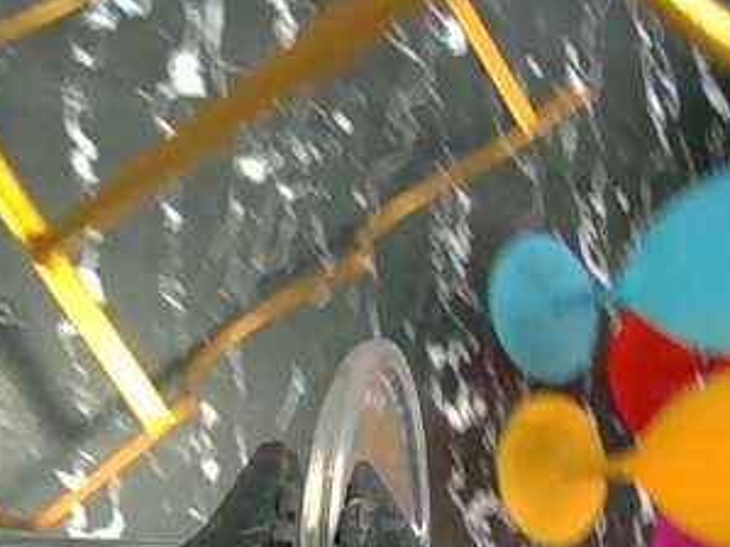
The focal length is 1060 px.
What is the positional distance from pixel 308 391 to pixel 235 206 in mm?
86

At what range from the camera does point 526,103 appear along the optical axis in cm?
57.0

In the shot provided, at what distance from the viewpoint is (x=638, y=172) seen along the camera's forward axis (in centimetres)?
61.4

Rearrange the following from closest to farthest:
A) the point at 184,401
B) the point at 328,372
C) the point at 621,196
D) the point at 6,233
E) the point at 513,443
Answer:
the point at 6,233, the point at 184,401, the point at 328,372, the point at 513,443, the point at 621,196

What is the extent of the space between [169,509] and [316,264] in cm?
12.8

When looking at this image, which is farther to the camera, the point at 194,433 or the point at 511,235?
the point at 511,235

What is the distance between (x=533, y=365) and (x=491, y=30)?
6.96 inches

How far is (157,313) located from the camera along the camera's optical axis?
1.391 ft

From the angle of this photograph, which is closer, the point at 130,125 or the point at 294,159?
the point at 130,125

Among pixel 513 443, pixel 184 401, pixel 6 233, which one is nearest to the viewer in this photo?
pixel 6 233

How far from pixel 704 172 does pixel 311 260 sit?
29.6 cm

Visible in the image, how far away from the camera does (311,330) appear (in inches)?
18.30

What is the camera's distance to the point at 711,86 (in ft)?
2.200

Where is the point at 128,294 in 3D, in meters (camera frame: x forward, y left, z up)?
(0.418, 0.094, -0.009)

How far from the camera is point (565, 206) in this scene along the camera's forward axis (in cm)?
57.4

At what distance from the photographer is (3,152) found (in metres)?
0.394

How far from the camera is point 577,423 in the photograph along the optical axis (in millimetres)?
546

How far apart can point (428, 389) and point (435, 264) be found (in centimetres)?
6.1

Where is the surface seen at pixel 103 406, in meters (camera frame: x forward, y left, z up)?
(0.402, 0.101, -0.051)

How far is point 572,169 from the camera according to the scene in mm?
582

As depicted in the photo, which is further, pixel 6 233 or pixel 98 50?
pixel 98 50

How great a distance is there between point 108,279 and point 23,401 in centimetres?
5.9

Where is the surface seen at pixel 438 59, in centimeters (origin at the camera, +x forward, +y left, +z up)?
(53.9, -3.6, 10.6)
